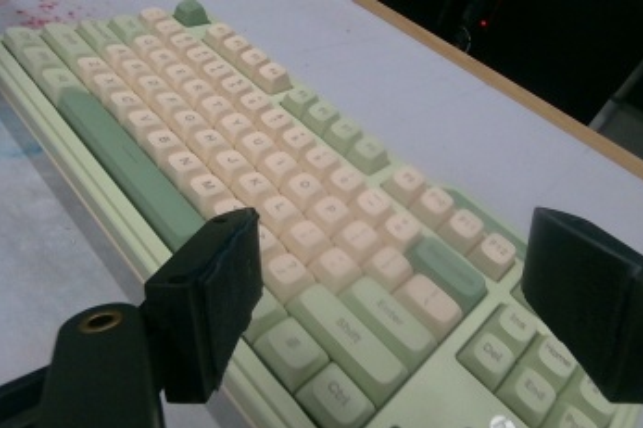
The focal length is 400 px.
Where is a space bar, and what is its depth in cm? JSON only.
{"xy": [175, 219], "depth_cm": 16.6}
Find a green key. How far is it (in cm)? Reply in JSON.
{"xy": [436, 262], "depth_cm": 17.9}
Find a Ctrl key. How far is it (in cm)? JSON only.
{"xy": [332, 399], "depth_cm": 13.3}
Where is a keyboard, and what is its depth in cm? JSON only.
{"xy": [397, 351], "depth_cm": 15.1}
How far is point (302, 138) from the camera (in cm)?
21.6
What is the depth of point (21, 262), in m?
0.166
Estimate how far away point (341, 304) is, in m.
0.157
